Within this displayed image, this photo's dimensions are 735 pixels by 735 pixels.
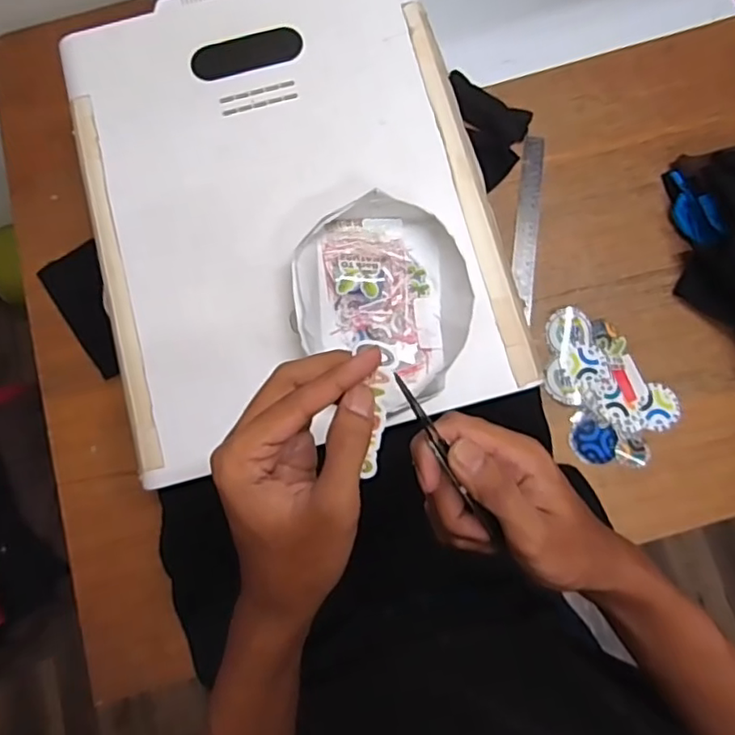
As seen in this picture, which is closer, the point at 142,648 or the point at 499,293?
the point at 499,293

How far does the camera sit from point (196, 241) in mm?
605

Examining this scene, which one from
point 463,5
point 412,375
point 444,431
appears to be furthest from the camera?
point 463,5

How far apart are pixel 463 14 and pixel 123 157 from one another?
0.596m

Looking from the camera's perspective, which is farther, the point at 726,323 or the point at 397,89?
the point at 726,323

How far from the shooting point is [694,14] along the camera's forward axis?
820mm

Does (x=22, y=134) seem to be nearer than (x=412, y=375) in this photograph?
No

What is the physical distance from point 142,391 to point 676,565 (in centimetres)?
136.9

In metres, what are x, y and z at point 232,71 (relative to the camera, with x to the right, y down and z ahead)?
(-0.148, -0.325, 0.618)

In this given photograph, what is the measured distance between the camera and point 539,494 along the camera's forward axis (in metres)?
0.337

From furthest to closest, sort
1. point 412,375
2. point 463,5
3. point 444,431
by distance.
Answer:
point 463,5, point 412,375, point 444,431

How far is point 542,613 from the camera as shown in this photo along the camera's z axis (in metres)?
0.576

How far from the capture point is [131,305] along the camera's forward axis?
0.594 meters

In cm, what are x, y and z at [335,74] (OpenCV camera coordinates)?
(-3.4, -31.5, 61.0)

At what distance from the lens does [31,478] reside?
0.979m

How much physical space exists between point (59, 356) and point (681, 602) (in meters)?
0.701

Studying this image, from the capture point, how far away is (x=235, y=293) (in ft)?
1.953

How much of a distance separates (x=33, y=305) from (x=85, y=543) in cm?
30.5

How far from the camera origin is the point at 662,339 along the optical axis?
76.8 centimetres

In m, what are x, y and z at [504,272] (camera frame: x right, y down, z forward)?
(0.137, -0.098, 0.601)

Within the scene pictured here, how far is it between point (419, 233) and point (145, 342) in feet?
0.967

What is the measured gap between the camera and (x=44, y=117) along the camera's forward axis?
81.2 centimetres

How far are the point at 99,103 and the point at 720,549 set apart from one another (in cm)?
160.6
